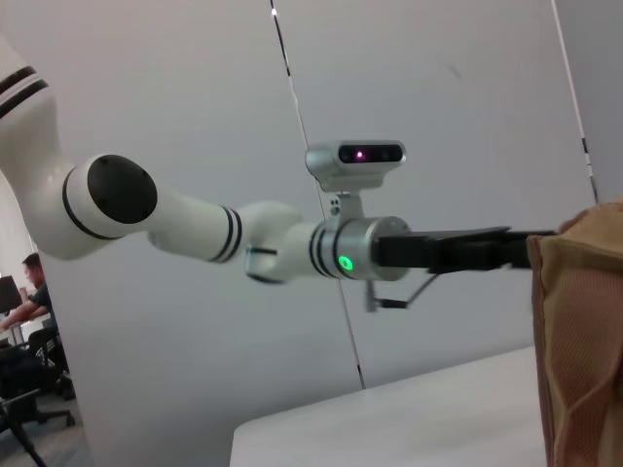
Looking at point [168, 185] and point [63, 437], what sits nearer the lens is point [168, 185].
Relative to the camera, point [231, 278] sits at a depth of 0.875 m.
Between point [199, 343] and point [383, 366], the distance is 0.279 m.
